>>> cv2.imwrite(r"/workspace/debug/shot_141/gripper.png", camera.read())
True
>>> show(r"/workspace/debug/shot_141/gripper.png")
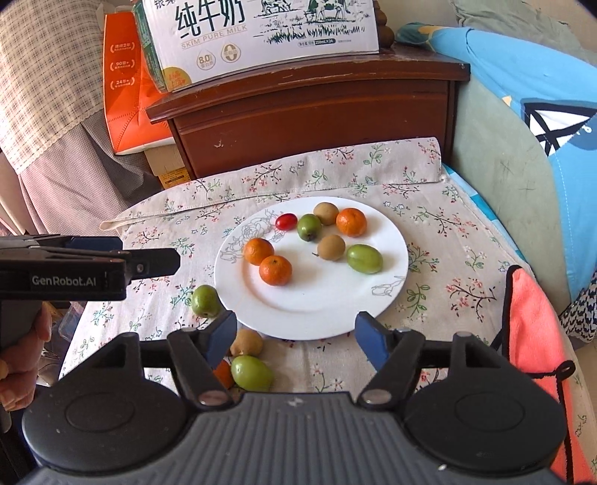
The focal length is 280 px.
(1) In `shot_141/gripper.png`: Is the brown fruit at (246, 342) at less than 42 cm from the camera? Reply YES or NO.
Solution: YES
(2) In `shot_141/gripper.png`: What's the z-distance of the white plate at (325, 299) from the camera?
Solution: About 25.6 cm
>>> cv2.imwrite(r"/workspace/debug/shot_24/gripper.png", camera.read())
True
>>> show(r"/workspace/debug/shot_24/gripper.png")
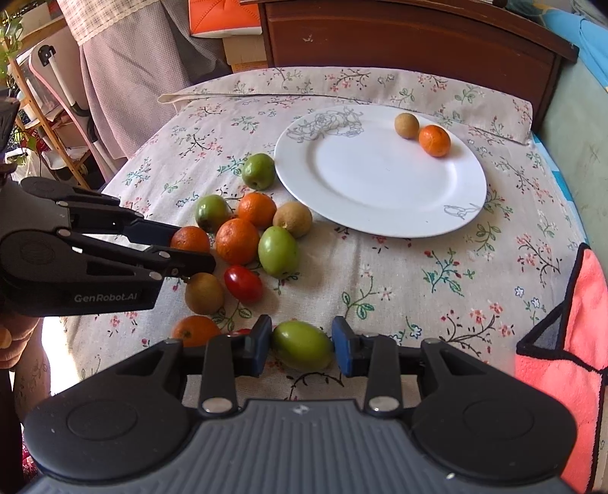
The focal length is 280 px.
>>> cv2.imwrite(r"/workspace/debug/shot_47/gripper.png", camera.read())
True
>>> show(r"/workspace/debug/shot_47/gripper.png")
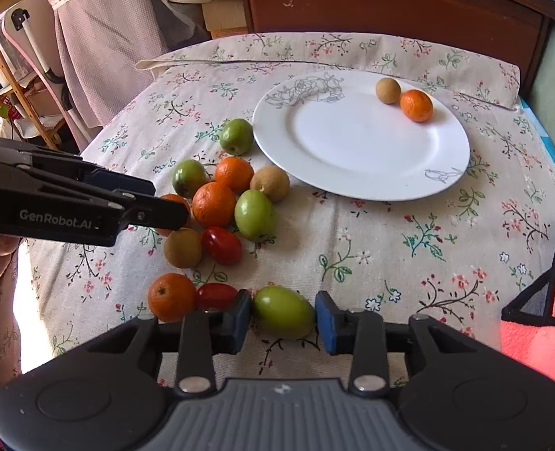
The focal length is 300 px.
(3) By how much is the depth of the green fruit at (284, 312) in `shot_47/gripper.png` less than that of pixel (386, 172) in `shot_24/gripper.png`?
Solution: 9.7 cm
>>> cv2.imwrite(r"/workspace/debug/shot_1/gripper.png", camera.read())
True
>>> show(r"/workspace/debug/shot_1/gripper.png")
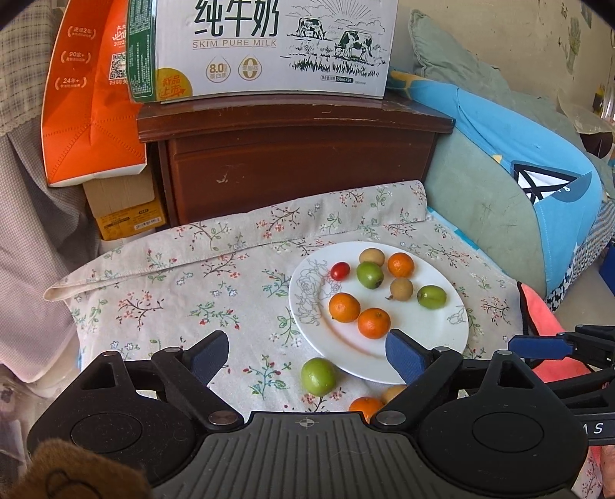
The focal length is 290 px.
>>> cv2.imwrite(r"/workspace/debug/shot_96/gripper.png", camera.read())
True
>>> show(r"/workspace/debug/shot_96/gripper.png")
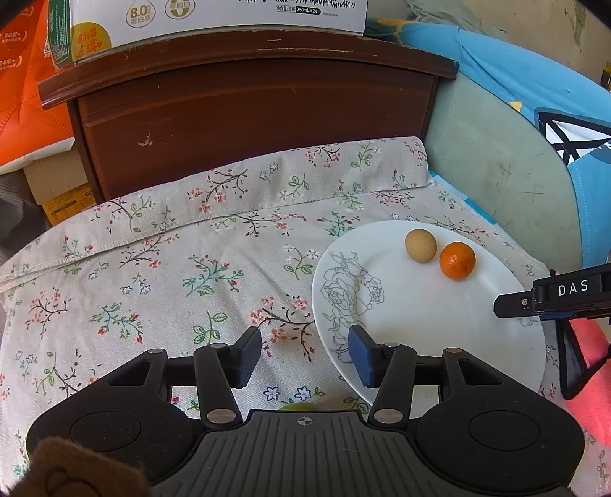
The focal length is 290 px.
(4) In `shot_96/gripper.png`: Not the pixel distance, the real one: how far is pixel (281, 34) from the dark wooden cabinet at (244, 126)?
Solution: About 10.3 cm
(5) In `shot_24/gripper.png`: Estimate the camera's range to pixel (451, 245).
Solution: About 19.9 cm
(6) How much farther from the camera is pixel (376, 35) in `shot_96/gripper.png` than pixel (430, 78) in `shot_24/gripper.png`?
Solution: 9.2 cm
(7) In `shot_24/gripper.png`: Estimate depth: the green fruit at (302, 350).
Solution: About 12.7 cm
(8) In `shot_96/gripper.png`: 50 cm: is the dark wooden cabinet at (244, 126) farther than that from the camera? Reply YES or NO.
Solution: NO
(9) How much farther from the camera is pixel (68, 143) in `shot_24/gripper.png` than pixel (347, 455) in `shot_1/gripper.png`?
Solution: 60.0 cm
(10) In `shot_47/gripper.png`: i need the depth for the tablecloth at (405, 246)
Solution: About 18.8 cm
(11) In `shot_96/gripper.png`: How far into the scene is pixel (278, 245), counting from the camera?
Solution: About 24.3 cm
